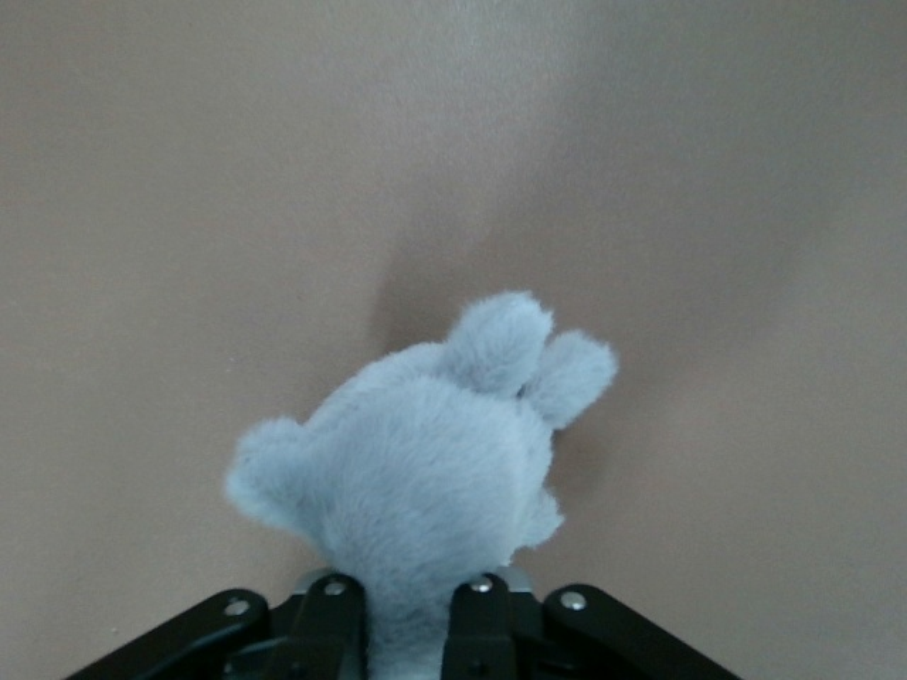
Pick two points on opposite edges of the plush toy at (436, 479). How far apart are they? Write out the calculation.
Actual size ≈ 9.7 cm
Edges: (330, 564), (606, 346)
Size in pixels = √((606 - 330)² + (564 - 346)²) = 352 px
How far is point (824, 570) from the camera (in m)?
0.201
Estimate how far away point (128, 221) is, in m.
0.191
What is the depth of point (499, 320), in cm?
13.9
